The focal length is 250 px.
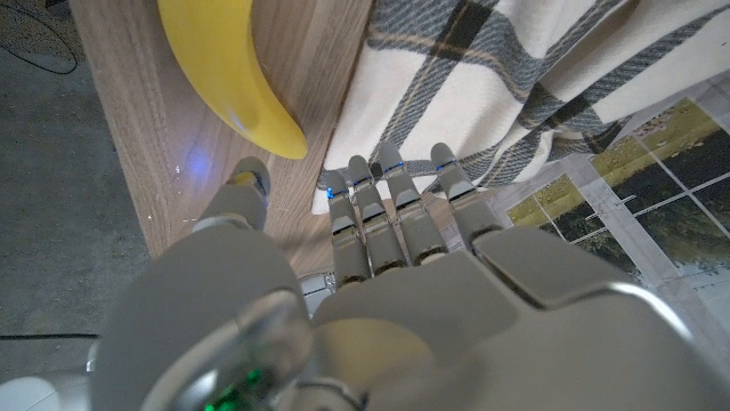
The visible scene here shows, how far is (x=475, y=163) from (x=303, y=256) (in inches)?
14.19

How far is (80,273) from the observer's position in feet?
2.03

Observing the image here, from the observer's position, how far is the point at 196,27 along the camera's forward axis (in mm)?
115

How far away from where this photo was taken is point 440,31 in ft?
0.63

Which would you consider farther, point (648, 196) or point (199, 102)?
point (648, 196)

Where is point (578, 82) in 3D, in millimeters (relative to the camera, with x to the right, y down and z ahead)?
(227, -122, 263)

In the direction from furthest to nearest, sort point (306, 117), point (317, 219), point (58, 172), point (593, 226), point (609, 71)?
1. point (58, 172)
2. point (593, 226)
3. point (317, 219)
4. point (609, 71)
5. point (306, 117)

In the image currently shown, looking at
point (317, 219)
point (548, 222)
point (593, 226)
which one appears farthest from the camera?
point (548, 222)

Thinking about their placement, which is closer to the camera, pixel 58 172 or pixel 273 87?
pixel 273 87

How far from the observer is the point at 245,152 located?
22.4 cm

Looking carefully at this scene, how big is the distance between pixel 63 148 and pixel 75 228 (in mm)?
228

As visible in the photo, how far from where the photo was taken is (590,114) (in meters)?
0.29

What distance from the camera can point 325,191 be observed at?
316 millimetres

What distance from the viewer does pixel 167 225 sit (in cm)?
27.1

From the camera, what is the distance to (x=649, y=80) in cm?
26.6

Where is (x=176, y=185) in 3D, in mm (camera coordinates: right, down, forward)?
(-164, -21, 227)

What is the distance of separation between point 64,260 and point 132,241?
129 mm

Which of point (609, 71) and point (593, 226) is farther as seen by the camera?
point (593, 226)

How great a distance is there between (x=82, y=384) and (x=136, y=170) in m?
0.22

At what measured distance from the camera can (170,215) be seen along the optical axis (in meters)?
0.26

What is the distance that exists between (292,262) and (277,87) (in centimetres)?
39.7

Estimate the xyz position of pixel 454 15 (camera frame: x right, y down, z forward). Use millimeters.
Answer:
(69, -131, 184)

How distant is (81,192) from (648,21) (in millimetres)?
1108
